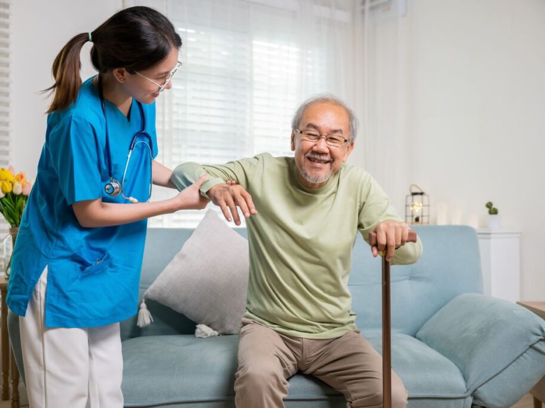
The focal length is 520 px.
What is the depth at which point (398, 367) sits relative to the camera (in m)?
1.82

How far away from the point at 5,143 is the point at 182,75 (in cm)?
115

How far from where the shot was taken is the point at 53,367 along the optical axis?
125 centimetres

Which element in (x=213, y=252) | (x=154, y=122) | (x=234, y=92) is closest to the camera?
(x=154, y=122)

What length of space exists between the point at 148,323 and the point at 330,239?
0.92m

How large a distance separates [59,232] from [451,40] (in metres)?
3.28

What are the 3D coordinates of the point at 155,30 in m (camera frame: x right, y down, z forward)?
(-0.28, -0.41, 1.25)

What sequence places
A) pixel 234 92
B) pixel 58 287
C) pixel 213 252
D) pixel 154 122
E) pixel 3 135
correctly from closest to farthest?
pixel 58 287, pixel 154 122, pixel 213 252, pixel 3 135, pixel 234 92

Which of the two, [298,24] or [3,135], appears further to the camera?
[298,24]

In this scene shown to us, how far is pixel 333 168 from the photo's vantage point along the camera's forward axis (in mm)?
1786

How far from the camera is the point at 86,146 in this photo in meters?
1.22

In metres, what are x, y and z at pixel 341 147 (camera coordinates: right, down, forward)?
(0.24, -0.19, 1.78)

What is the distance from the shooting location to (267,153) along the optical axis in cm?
193

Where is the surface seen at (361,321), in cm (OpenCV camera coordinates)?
(39, 52, 232)

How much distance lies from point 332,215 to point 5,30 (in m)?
2.25

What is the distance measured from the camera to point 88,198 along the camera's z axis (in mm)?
1204

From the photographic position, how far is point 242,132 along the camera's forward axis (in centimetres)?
363

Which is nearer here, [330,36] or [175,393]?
[175,393]

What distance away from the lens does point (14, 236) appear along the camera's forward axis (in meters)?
2.42

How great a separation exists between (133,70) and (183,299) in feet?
3.86

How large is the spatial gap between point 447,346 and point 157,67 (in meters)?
1.48

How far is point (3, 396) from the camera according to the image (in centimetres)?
273

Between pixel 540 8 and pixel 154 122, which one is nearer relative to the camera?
pixel 154 122
